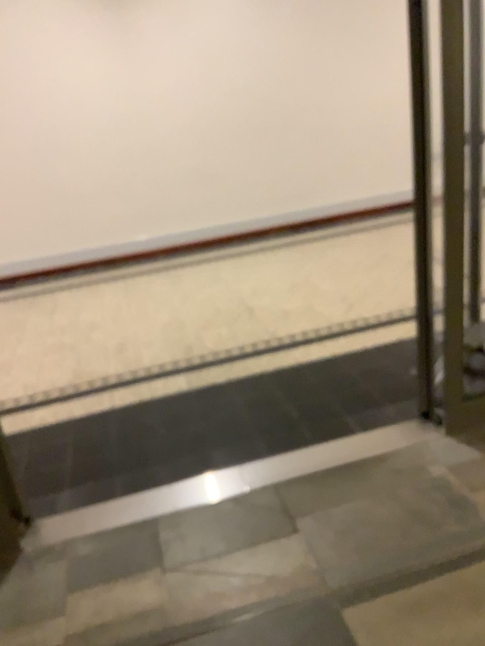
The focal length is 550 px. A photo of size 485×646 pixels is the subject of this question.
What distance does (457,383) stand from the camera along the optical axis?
2105mm

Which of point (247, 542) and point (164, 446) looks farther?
point (164, 446)

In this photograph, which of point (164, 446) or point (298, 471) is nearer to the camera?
point (298, 471)

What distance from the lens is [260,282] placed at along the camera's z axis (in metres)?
4.43

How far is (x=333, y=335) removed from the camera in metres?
3.28

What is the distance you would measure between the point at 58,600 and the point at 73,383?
61.5 inches

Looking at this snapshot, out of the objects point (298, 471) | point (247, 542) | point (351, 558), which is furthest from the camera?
point (298, 471)

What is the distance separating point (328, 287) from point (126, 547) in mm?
2674

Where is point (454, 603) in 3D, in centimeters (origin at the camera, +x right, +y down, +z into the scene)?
(58, 79, 150)

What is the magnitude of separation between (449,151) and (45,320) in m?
3.34

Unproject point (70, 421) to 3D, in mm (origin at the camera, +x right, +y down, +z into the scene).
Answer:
(-844, 523, 2709)

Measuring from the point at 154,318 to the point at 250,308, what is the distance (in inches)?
27.7

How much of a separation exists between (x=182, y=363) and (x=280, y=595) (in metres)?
1.73

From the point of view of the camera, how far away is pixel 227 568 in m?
1.70

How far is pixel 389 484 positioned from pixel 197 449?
811mm

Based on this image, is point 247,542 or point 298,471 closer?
point 247,542

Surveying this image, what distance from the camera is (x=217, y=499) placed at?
79.1 inches

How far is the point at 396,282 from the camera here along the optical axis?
13.1ft

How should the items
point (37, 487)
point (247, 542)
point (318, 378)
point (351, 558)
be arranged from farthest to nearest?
point (318, 378) > point (37, 487) > point (247, 542) > point (351, 558)

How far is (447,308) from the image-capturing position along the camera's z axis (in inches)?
79.2

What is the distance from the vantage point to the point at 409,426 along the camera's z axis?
90.7 inches

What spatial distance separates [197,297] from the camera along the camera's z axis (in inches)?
169

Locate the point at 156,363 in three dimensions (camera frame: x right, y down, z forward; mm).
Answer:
(-499, 280, 3227)
